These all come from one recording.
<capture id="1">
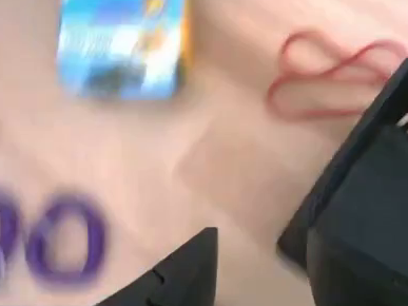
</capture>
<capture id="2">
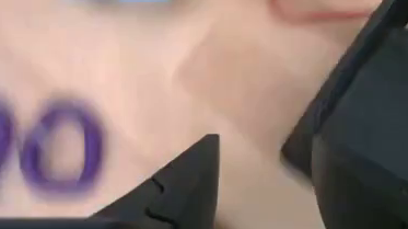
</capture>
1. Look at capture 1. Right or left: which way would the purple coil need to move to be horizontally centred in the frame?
Right
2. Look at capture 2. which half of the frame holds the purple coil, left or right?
Left
